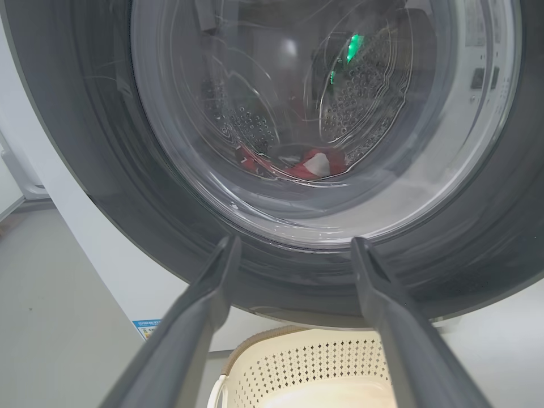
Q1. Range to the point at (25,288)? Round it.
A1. The depth of the point at (25,288) is 54 cm.

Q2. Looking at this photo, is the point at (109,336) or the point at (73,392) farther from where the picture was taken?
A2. Between the point at (109,336) and the point at (73,392), the greater distance from the camera belongs to the point at (109,336).

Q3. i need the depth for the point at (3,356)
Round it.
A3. The photo places the point at (3,356) at a depth of 44 cm.

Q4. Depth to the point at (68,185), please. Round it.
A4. The point at (68,185) is at a depth of 31 cm.

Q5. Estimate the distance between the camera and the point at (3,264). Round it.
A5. From where the picture was taken, the point at (3,264) is about 58 cm away.

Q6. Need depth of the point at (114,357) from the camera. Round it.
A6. The point at (114,357) has a depth from the camera of 45 cm.

